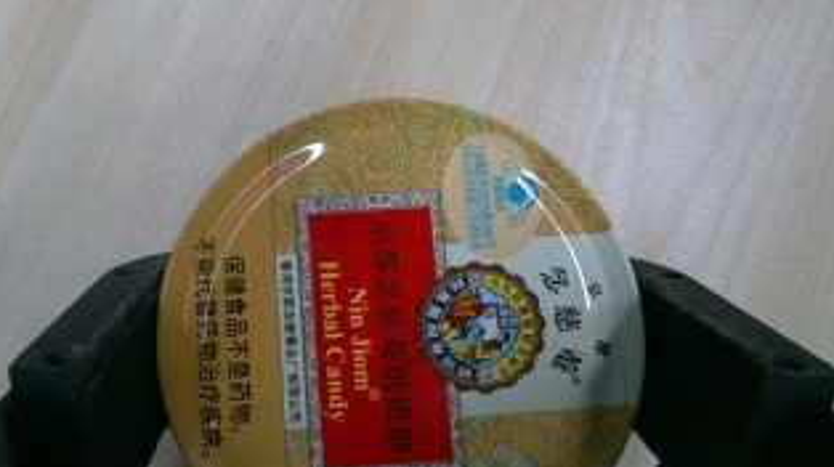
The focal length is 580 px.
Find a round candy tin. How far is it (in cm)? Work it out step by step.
Pixel: (402, 325)
Endpoints: (160, 333), (641, 333)
Size in the image = 641 - 160 = 481 px
True size ~ 6.1 cm
Distance = focal length * true size / size in the image = 580 * 6.1 / 481 = 7.4 cm
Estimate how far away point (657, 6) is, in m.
0.12
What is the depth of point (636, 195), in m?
0.11
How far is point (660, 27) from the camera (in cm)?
11.6
